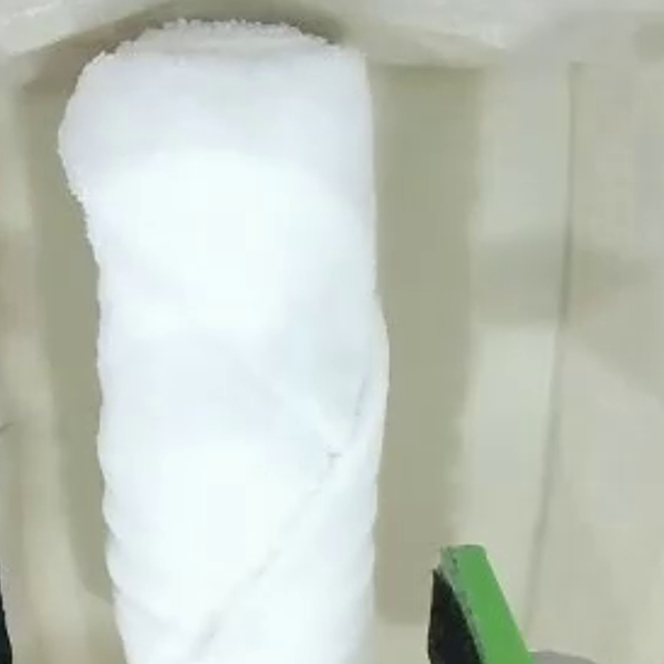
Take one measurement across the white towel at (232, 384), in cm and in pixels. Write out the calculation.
True span ≈ 7.8 cm
Edges: (100, 394), (386, 374)
Apparent span = √((386 − 100)² + (394 − 374)²) = 287 px
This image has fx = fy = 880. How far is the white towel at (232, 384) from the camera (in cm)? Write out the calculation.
Distance = focal length × true span / apparent span = 880 × 7.8 / 287 = 23.9 cm
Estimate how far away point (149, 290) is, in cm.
21.2
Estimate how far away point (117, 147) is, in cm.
20.2
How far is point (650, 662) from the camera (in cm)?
19.7
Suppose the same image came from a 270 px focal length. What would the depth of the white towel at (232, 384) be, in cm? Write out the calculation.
Distance = focal length × true span / apparent span = 270 × 7.8 / 287 = 7.3 cm
